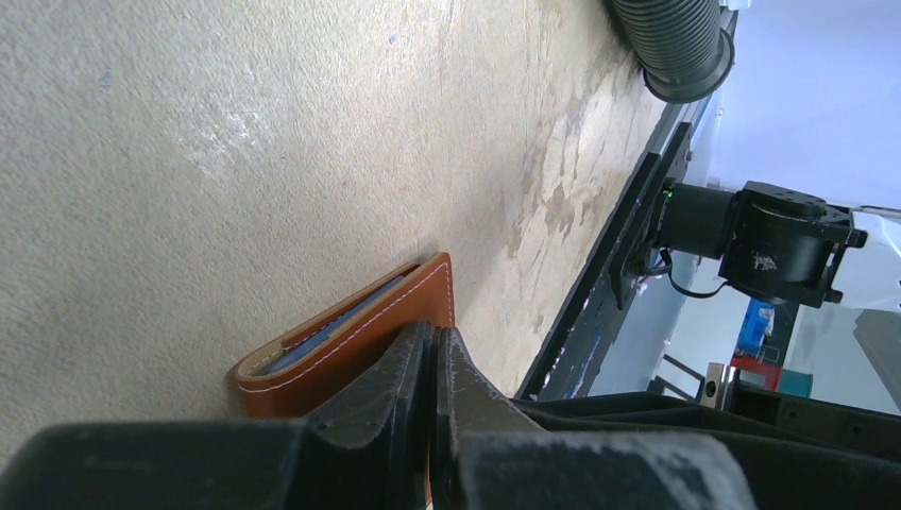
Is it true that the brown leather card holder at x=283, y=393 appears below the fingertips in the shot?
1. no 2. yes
2. yes
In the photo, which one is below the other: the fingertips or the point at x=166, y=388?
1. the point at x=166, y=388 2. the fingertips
1. the point at x=166, y=388
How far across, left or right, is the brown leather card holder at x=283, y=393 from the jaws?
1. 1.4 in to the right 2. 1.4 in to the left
2. 1.4 in to the left
